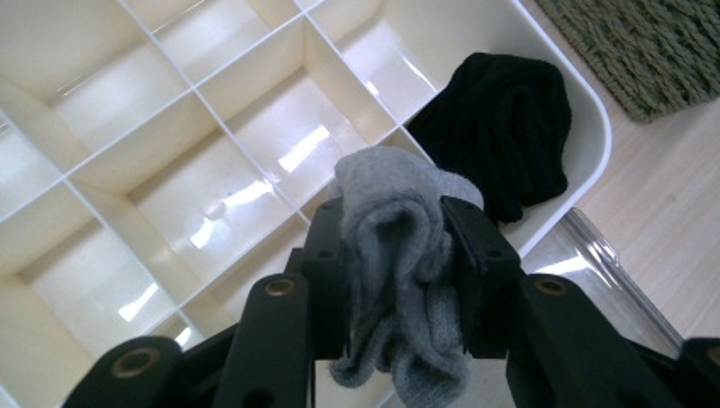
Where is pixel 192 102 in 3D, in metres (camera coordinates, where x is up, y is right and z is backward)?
(0.042, -0.069, -0.152)

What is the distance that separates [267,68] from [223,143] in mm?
45

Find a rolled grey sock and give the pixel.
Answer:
[399, 255]

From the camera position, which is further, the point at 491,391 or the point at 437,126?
the point at 491,391

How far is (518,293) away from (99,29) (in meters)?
0.202

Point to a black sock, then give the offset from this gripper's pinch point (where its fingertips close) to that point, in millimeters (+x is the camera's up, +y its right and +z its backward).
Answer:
(501, 128), offset (36, 45, -31)

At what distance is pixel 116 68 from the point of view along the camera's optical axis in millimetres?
183

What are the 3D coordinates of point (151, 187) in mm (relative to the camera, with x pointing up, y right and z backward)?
(7, -102, -181)

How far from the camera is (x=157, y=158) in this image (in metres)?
0.171

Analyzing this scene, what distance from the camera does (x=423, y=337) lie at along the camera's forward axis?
0.080m

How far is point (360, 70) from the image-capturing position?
0.682ft

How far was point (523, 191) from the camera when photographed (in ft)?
0.469

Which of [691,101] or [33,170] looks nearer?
[33,170]

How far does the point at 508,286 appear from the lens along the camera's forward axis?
72 mm

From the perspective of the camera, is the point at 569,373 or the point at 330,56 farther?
the point at 330,56

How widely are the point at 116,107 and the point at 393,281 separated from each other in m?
0.174

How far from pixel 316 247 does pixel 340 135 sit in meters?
0.132

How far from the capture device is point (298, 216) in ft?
0.625

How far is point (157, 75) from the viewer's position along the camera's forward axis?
186 millimetres
